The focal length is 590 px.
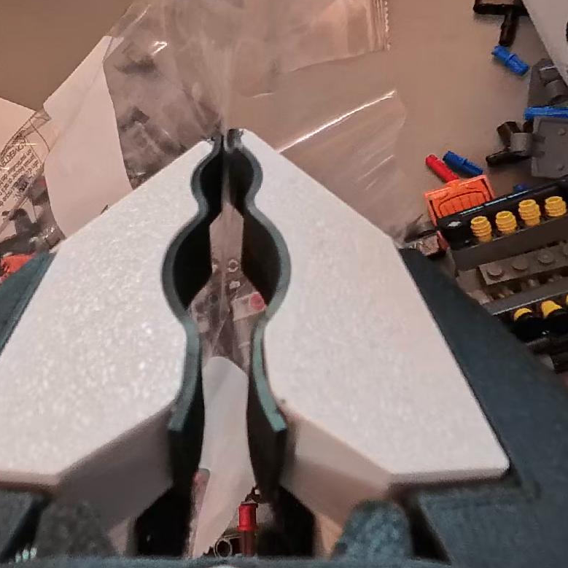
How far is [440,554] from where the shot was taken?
63 mm

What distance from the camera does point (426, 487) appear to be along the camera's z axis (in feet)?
0.22

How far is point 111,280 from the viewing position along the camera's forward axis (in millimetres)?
88

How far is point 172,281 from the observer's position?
9.4 centimetres

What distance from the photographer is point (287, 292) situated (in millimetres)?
89

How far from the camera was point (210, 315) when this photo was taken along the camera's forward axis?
8.77 inches

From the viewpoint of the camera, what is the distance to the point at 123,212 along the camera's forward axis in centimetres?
10.1

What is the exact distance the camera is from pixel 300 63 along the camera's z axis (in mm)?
274
